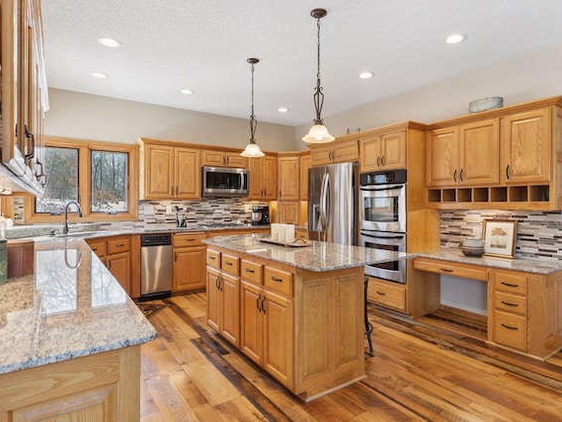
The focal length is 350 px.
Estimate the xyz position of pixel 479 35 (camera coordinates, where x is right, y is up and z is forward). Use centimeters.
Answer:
(177, 157, 305)

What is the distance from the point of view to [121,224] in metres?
5.11

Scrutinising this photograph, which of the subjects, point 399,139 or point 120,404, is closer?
point 120,404

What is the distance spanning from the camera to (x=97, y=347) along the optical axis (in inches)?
37.8

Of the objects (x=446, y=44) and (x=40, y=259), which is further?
(x=446, y=44)

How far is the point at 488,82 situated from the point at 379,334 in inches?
115

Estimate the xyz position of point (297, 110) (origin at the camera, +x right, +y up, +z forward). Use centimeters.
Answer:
(27, 163, 560)

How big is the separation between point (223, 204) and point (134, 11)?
140 inches

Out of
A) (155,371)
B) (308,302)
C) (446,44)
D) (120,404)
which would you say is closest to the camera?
(120,404)

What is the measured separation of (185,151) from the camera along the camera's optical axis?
5.21 metres

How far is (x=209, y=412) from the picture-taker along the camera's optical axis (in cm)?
219

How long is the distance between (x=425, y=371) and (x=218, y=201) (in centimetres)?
415

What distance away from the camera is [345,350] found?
249cm

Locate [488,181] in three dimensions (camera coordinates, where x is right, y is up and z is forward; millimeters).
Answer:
(2072, 296, 3422)

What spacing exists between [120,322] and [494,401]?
7.90 ft

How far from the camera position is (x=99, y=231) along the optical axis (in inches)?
181

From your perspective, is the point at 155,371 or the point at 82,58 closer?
the point at 155,371

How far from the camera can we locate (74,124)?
15.6 feet

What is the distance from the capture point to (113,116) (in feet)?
16.4

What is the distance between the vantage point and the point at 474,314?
150 inches

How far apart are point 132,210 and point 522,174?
489 cm

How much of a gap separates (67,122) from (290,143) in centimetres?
371

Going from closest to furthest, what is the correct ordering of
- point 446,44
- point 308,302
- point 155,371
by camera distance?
point 308,302
point 155,371
point 446,44
